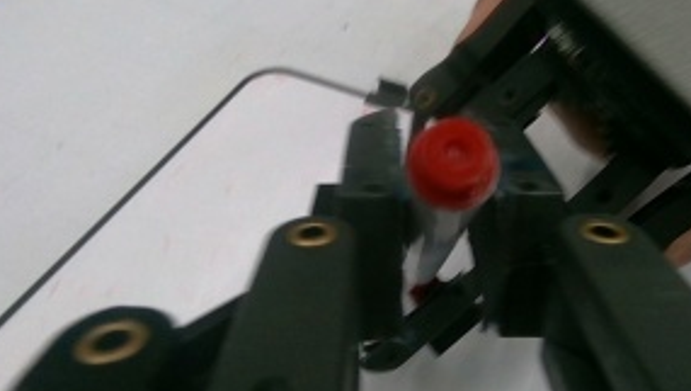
Prompt: What's the as-the-crow-flies distance from point (529, 312) to point (27, 214) (millimetres)? Roughly is fine.
Response: My estimate is 228 millimetres.

Prompt: Tell me if point (578, 363) is farther away than point (236, 23). Reply YES or NO.
Response: NO

Prompt: Can you measure point (192, 202) to point (391, 151) (millimetres)? Roughly is fine.
Response: Approximately 159 millimetres.

Prompt: Judge whether point (529, 312) lies more than 170 millimetres away from the camera. Reply YES or NO.
Response: NO

Prompt: Give the depth of point (391, 151) relative to the camera. In millimetres, please. Roughly is fine.
Response: It's roughly 96 millimetres from the lens.

Prompt: What is the depth separation between point (503, 115) and point (27, 214), the farther of the two (millimetres)? Roughly is fine.
Response: I'd say 108 millimetres.

Prompt: How far is point (192, 202) from where the picture was taken (millimetres)? Roughly is fine.
Response: Point (192, 202) sits about 237 millimetres away.

Prompt: How long would a straight line from point (236, 23) to point (578, 363) be (millimetres)? Roughly is fine.
Response: Best guess: 301 millimetres.

